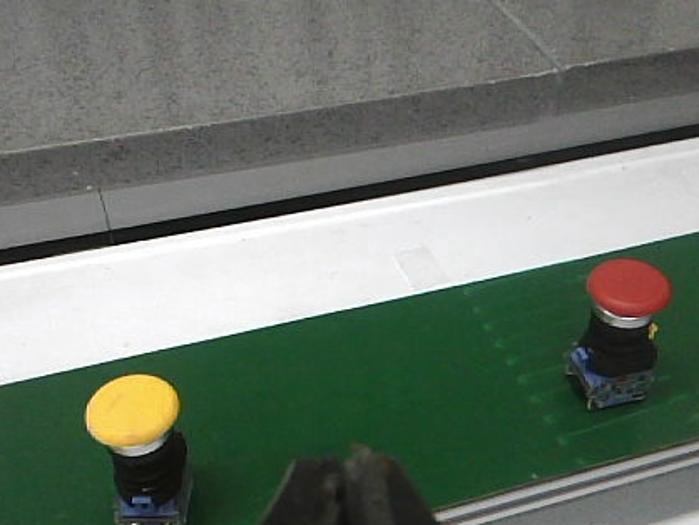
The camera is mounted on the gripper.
Using only one horizontal arrow key, which one, right or left, walks a crosshair from the yellow button located at (131,412) onto the red button located at (629,286)?
right

To correct an aim that landed on the red button located at (629,286) when the yellow button located at (131,412) was the target, which way in the image should it move, right or left?
left

